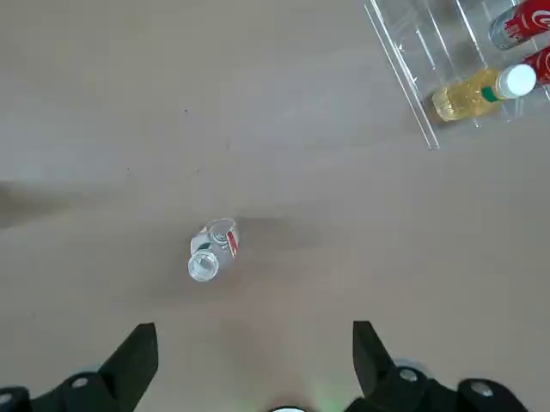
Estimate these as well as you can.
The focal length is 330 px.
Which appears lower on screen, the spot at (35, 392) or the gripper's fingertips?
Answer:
In the picture, the spot at (35, 392) appears lower than the gripper's fingertips.
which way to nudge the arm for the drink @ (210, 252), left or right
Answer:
Going by the photo, left.
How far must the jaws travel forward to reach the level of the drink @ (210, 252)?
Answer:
29.5 cm more.
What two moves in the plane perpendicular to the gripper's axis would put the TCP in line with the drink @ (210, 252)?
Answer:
Shift 8.3 cm left and 4.2 cm down.
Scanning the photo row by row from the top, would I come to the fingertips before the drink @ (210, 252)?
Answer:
No.
